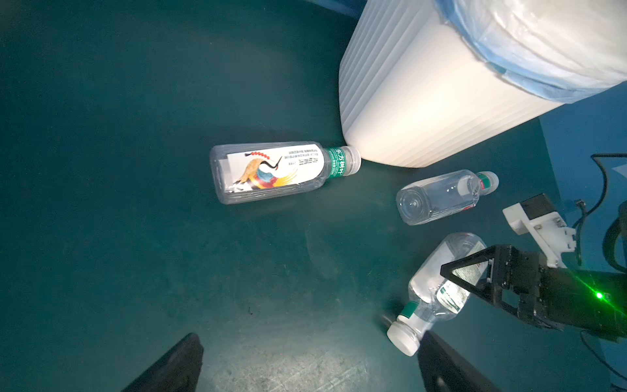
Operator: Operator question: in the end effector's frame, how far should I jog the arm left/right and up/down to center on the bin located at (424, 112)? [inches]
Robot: Right: 5.1 inches / up: 2.8 inches.
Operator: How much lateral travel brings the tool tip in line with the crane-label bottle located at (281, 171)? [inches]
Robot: Left: 1.2 inches.
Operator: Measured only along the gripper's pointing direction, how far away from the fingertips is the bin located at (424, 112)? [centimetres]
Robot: 20.1 centimetres.
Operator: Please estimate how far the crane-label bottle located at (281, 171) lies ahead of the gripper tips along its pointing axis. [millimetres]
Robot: 191 millimetres.
